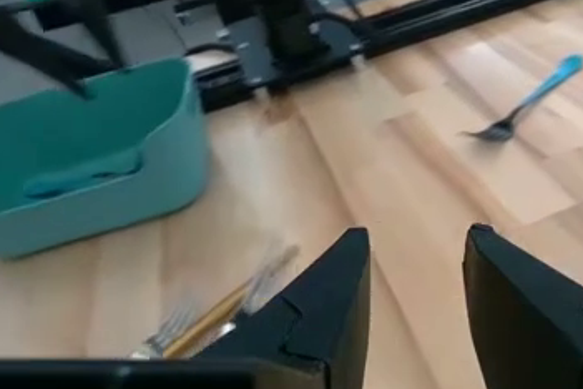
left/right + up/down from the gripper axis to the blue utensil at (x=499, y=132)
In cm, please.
8.9 to the right, then 7.7 down
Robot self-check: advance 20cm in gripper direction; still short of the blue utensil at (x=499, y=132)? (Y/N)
Y
